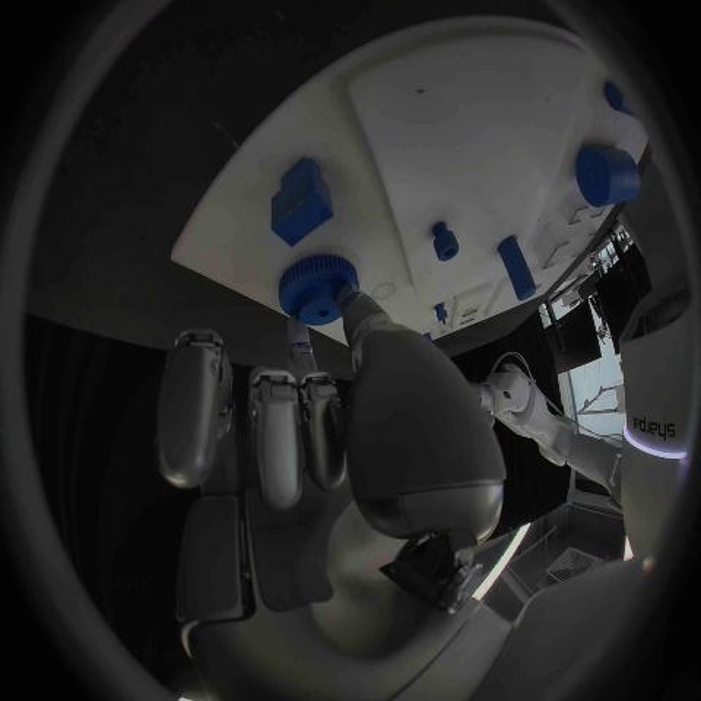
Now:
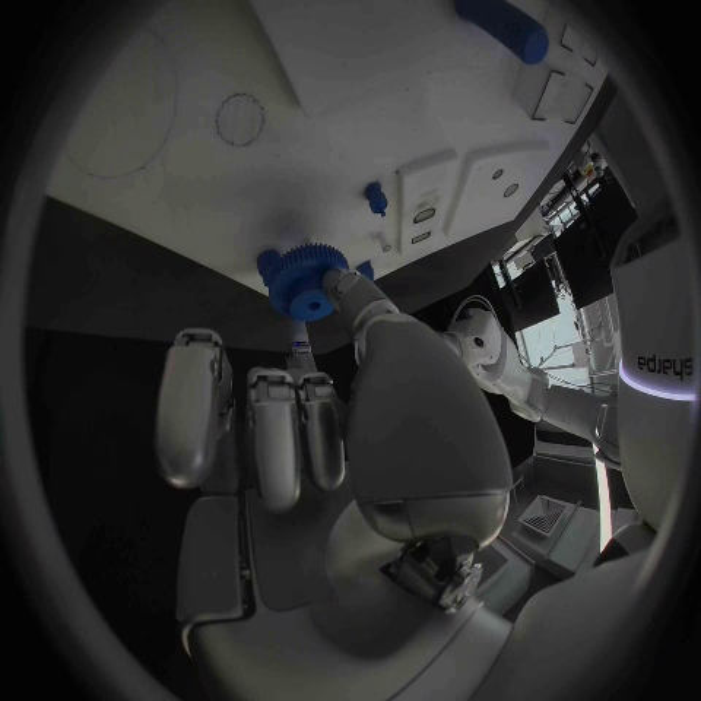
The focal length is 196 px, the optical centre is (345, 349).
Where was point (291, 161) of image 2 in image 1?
[400, 301]
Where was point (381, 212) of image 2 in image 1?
[443, 322]
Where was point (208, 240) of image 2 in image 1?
[342, 329]
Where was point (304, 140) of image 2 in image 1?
[409, 294]
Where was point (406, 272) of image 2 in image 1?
[455, 334]
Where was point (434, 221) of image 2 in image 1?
[476, 313]
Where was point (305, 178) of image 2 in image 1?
[405, 306]
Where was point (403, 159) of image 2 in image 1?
[459, 292]
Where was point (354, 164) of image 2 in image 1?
[431, 298]
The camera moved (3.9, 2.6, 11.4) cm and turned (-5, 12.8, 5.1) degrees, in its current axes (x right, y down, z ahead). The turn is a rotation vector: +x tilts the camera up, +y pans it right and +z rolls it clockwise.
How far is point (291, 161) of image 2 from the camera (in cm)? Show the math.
In image 1: (400, 301)
Lens distortion: too large to triangulate
Depth by eye ≈ 9.1 cm
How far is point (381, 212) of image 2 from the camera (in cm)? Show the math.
In image 1: (443, 322)
Lens distortion: too large to triangulate
Depth by eye ≈ 13.2 cm
